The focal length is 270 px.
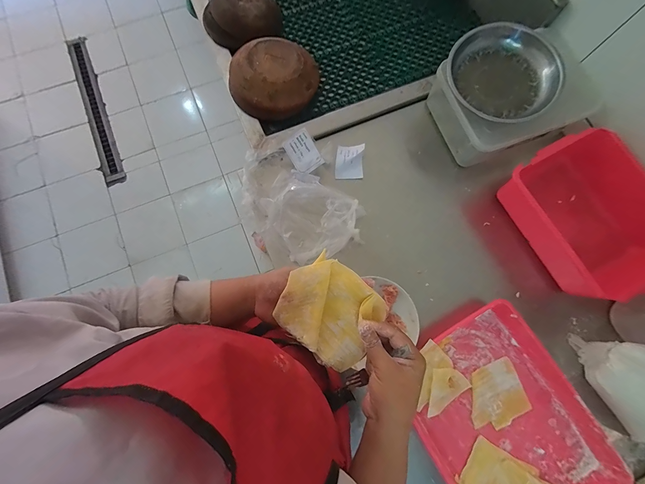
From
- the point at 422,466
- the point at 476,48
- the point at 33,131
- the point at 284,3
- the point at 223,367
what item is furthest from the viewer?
the point at 33,131

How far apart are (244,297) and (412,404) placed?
25.0 cm

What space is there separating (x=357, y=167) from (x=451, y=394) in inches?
19.59

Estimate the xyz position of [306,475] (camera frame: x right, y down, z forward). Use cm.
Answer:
(-1.2, 17.7, 20.6)

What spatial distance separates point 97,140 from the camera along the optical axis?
1.499 m

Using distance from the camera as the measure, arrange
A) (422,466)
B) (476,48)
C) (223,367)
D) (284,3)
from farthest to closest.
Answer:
(284,3) > (476,48) > (422,466) > (223,367)

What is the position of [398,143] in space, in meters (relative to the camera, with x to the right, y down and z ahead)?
(0.183, -0.236, 0.653)

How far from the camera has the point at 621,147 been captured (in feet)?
1.773

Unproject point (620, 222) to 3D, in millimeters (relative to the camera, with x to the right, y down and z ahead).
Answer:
(591, -38, 540)

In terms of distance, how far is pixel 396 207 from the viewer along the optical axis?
0.617 metres

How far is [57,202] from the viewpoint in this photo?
1.405m

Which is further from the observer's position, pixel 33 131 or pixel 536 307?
pixel 33 131

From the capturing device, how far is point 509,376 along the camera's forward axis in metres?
0.530

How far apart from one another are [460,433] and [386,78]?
0.786 m

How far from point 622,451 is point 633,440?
1.35 inches

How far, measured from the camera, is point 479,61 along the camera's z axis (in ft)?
1.832

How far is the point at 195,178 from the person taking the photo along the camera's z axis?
147.8 cm

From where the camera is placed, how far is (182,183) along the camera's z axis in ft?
4.844

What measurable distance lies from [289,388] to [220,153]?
57.64 inches

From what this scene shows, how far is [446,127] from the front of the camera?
636 mm

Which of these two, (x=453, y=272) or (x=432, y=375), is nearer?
(x=432, y=375)

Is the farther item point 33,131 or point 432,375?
point 33,131

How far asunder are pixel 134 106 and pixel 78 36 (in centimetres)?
53.7
